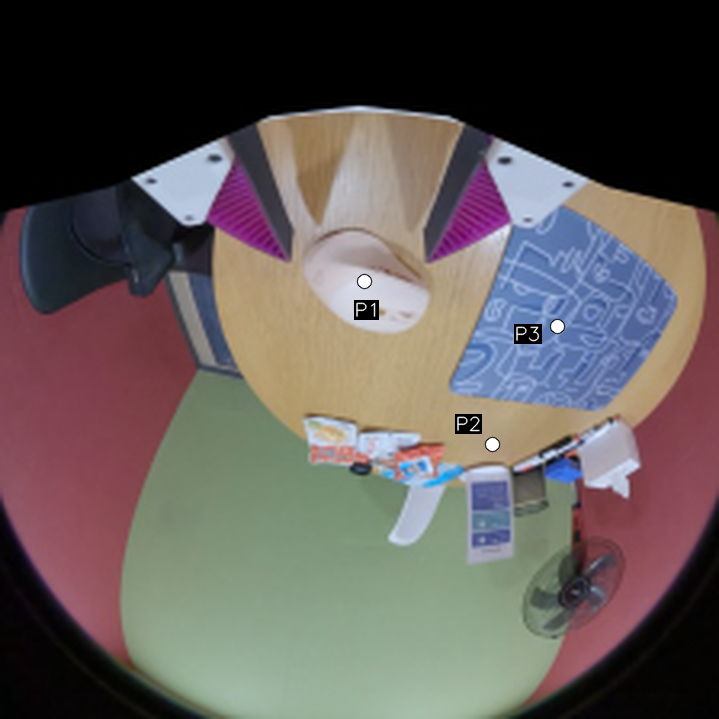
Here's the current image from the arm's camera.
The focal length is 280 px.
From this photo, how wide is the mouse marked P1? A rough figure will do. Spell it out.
Seven centimetres.
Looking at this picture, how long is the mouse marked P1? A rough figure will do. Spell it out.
Ten centimetres.
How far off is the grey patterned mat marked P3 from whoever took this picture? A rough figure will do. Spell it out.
Twenty-four centimetres.
